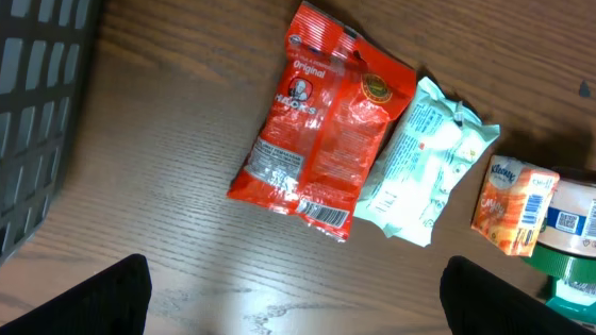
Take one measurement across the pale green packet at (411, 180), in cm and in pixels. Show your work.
True size ≈ 12.6 cm
Edge pixels: (382, 227), (461, 104)
Size in the image = √((461 - 382)² + (227 - 104)²) = 146 px
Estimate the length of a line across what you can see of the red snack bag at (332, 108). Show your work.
True size ≈ 15.1 cm
Edge pixels: (292, 213), (361, 36)
Size in the image = √((361 - 292)² + (213 - 36)²) = 190 px
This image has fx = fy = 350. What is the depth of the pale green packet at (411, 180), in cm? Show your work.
Depth = focal length × true size / size in the image = 350 × 12.6 / 146 = 30.2 cm
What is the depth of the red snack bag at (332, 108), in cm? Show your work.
Depth = focal length × true size / size in the image = 350 × 15.1 / 190 = 27.8 cm
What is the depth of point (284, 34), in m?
0.280
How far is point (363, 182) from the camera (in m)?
0.281
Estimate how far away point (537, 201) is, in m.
0.273
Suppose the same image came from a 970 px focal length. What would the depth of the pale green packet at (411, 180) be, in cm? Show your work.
Depth = focal length × true size / size in the image = 970 × 12.6 / 146 = 83.7 cm
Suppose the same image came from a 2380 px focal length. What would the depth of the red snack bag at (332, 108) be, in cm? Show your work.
Depth = focal length × true size / size in the image = 2380 × 15.1 / 190 = 189.1 cm
